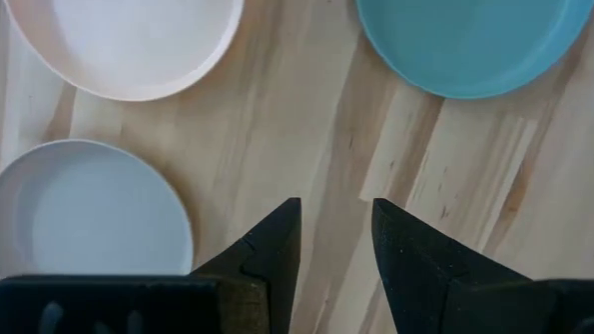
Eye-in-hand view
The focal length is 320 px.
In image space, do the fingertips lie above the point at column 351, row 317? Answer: yes
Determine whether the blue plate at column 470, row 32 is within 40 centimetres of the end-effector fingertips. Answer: yes
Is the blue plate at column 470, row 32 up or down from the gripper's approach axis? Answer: up
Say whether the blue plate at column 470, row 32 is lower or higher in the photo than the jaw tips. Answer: higher
